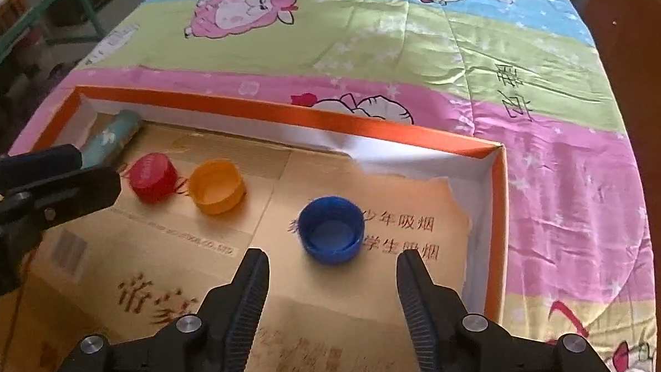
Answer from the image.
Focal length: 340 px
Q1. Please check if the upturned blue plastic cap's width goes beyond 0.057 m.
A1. No.

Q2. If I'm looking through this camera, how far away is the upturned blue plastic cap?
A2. About 0.16 m.

